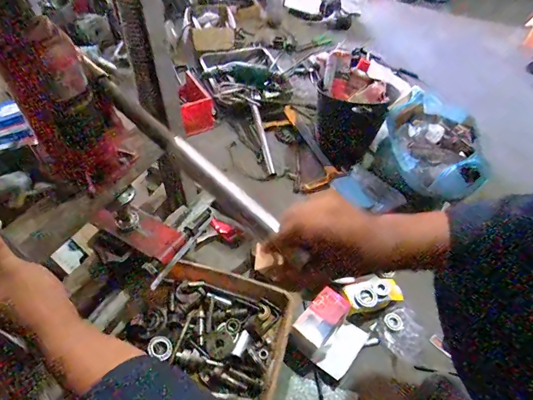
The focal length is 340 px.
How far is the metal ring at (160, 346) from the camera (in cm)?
68.8
